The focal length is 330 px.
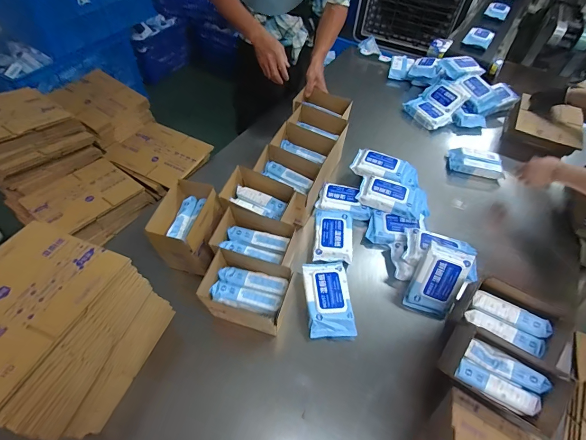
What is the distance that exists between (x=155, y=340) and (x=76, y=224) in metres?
0.441

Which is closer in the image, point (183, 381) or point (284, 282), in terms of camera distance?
point (284, 282)

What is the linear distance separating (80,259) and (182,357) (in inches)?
14.40

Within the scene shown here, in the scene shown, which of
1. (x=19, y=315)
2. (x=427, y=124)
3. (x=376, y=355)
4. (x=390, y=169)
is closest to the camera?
(x=19, y=315)

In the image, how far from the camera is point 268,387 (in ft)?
2.385

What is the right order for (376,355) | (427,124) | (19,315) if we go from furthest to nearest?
(427,124), (376,355), (19,315)

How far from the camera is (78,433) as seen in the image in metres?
0.561

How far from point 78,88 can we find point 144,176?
0.426 meters

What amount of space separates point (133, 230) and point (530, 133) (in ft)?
4.804

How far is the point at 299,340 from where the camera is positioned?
0.754 meters

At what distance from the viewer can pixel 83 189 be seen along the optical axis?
98.8cm

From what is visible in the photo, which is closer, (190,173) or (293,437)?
(293,437)

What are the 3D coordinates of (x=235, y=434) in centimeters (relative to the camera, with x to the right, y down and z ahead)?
(-12.2, 45.6, 69.7)

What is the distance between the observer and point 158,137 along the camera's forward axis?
1.179 meters

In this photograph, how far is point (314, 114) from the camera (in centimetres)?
108.6

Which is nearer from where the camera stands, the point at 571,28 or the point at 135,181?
the point at 135,181

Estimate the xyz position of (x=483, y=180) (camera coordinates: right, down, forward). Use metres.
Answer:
(0.692, -0.142, 1.189)

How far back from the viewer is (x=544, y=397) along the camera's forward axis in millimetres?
608

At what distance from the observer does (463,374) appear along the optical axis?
0.626 metres

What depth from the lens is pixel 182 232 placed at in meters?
0.790

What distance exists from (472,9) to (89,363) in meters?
2.871

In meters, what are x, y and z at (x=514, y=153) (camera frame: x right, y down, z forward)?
(0.888, -0.266, 1.314)

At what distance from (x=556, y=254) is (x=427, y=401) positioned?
32.36 inches
